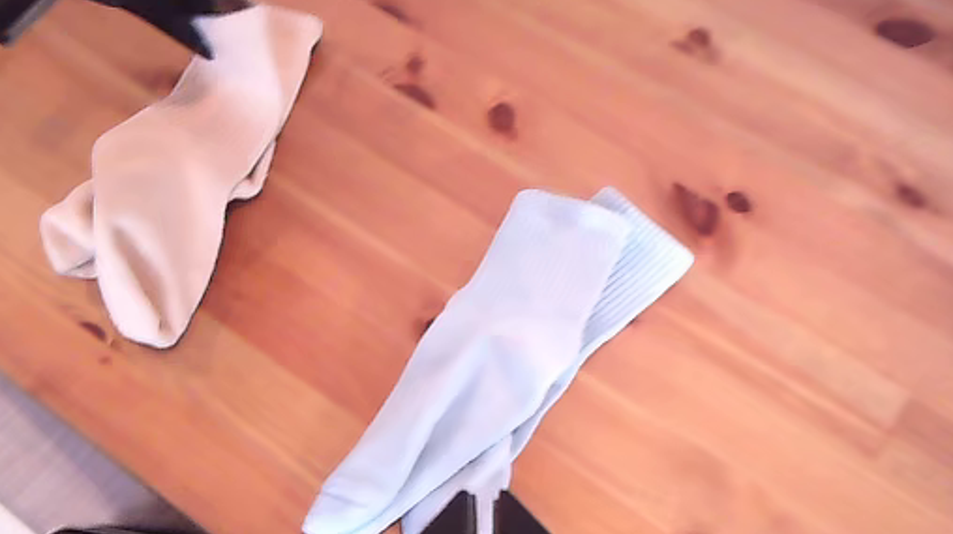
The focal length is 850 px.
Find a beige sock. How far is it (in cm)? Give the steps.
Position in the image: (139, 231)
Opposite edges: (120, 123), (254, 195)
Size in pixels = √((254 − 120)² + (195 − 123)²) = 152 px
True size ≈ 8.4 cm
Distance from the camera = focal length × true size / size in pixels = 850 × 8.4 / 152 = 47.0 cm
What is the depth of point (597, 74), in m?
0.54
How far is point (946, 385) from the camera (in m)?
0.46
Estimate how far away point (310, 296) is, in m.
0.46
